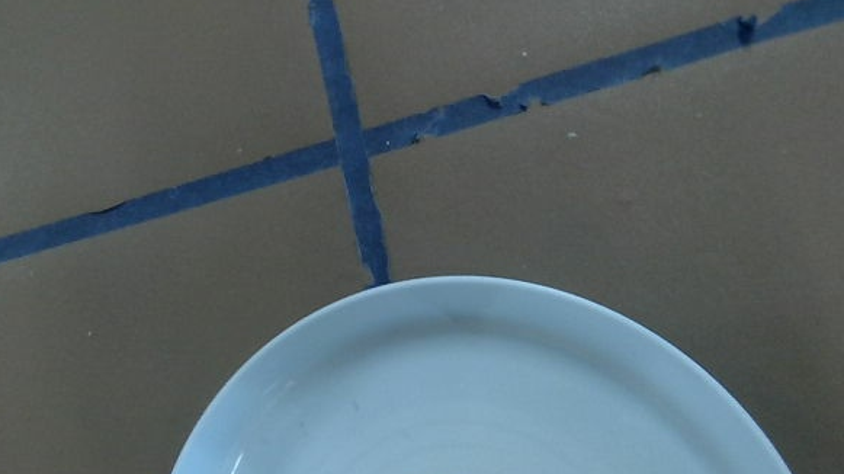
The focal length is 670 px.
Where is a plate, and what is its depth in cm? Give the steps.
Position in the image: (516, 391)
Endpoints: (182, 452), (774, 452)
Size in pixels = 774 - 182 = 592 px
Real size ~ 16.6 cm
Depth = focal length * real size / size in pixels = 670 * 16.6 / 592 = 18.8 cm
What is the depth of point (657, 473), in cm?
18.9
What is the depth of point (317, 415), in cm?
21.6
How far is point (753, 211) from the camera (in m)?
0.196
